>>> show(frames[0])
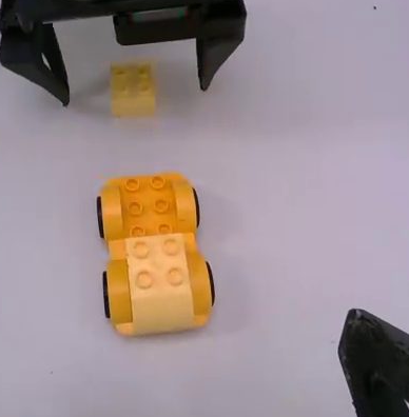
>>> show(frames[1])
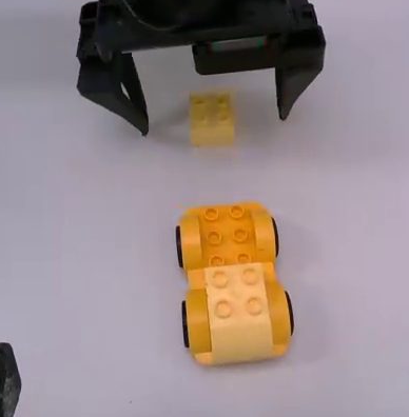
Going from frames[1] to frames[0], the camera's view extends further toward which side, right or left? Right
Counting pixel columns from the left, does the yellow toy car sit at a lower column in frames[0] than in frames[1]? Yes
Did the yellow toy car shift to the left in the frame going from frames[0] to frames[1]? No
